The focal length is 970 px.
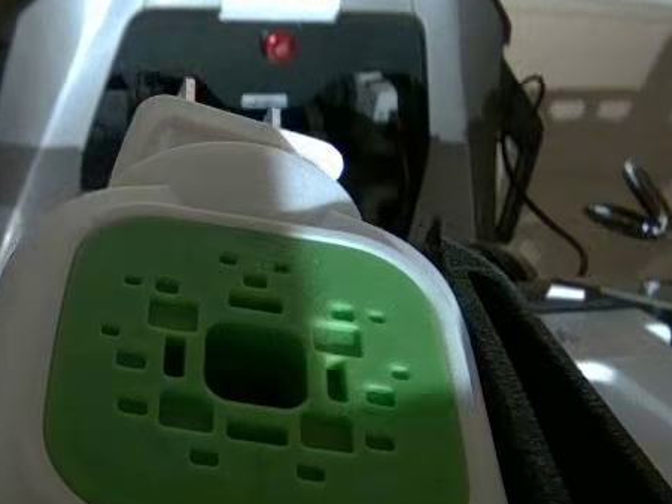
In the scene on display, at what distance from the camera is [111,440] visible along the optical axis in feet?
0.24

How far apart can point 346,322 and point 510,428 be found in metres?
0.02

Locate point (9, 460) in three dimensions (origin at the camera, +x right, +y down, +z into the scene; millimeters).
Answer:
(-25, 16, 72)

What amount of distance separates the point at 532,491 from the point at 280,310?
1.03 inches

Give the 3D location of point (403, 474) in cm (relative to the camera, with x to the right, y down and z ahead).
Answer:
(0.5, 1.8, 8.1)

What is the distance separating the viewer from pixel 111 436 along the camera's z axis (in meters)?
0.07

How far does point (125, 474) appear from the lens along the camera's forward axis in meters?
0.07

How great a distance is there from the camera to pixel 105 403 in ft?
0.25

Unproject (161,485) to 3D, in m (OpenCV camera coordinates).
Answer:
(-0.013, 0.018, 0.074)

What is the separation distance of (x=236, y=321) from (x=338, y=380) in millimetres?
10

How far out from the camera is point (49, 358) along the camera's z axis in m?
0.08

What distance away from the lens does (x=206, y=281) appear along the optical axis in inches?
3.49

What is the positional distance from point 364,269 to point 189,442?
0.087 ft

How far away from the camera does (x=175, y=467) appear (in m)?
0.07

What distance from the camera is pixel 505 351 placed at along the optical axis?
0.11m

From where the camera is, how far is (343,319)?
0.295 feet
